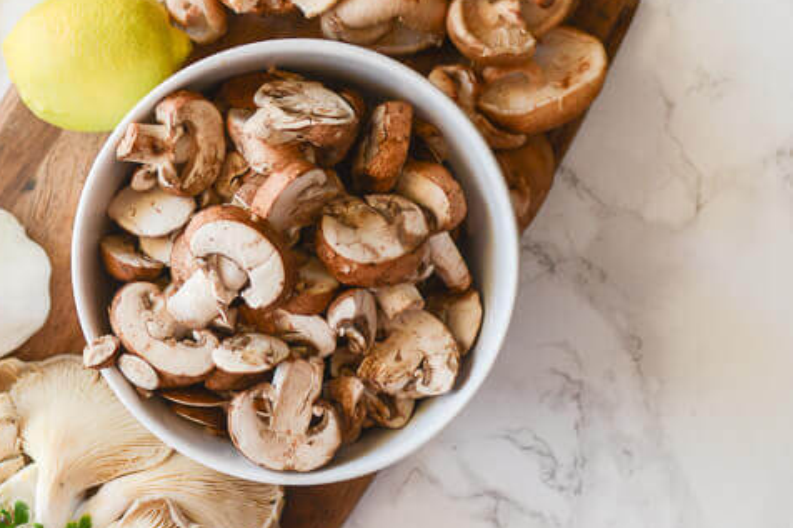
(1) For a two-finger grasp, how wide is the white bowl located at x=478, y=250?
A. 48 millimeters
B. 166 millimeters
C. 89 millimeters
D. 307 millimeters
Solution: B
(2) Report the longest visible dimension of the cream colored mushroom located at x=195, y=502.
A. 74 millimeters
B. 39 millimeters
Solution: A
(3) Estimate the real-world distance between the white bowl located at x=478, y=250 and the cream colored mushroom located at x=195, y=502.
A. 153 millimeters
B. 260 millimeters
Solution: A
